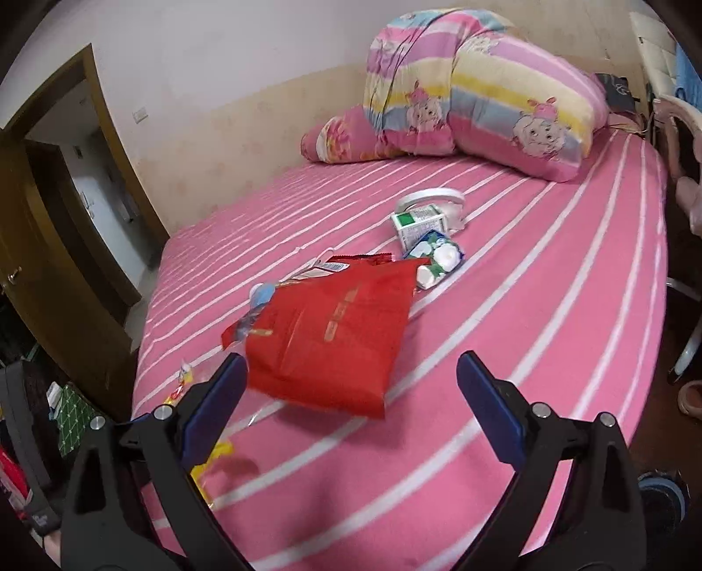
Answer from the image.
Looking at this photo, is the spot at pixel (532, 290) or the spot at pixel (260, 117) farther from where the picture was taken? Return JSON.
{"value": "spot at pixel (260, 117)"}
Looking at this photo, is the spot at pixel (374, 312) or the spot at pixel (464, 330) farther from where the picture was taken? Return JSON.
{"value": "spot at pixel (464, 330)"}
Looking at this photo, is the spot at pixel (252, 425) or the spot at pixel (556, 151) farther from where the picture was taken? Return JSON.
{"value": "spot at pixel (556, 151)"}
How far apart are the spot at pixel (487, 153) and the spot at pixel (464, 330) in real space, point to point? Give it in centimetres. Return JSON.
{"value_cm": 47.2}
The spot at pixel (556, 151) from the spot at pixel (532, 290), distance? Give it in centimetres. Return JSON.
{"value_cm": 32.1}
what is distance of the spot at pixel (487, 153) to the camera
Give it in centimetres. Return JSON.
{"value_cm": 49.7}
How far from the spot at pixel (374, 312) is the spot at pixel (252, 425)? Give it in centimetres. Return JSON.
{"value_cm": 15.7}
